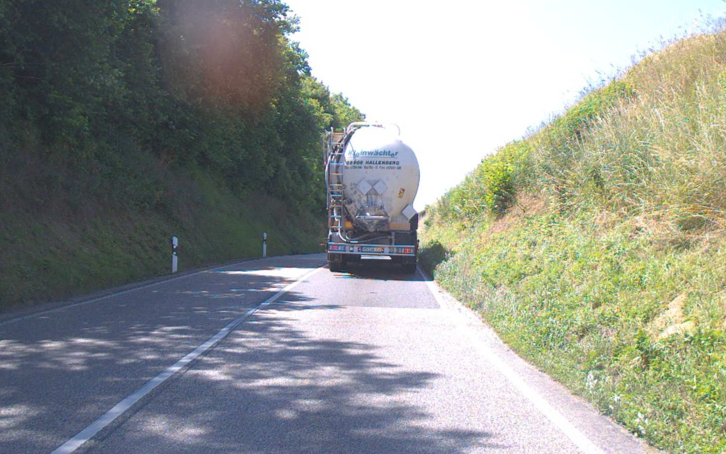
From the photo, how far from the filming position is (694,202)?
30.3ft

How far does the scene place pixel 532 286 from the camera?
36.5 feet

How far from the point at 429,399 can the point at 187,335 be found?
4.35m

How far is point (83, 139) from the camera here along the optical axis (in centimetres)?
2325

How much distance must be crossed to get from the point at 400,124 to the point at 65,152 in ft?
28.8

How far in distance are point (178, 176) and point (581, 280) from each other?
2285 centimetres

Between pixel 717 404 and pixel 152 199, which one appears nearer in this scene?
pixel 717 404

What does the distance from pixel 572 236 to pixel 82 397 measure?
7592 millimetres

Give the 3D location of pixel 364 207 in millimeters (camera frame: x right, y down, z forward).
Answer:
(38, -475, 20892)

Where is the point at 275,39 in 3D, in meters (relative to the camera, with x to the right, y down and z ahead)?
(-3.54, -7.23, 33.22)

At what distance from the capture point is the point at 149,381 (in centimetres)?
742

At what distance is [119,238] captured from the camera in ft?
70.2

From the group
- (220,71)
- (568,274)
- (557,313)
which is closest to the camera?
(557,313)

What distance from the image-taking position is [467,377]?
775 cm

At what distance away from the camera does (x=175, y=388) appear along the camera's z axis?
7131 mm

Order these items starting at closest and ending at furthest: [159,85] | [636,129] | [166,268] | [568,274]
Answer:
1. [568,274]
2. [636,129]
3. [166,268]
4. [159,85]

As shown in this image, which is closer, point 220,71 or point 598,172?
point 598,172

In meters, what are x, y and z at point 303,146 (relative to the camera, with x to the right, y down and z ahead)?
(-3.78, -4.86, 51.82)

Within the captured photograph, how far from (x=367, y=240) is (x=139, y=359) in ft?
41.7

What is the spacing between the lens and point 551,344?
887 cm

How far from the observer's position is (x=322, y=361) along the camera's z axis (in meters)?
8.56

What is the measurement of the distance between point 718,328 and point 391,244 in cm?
1411

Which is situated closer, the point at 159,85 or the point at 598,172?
the point at 598,172
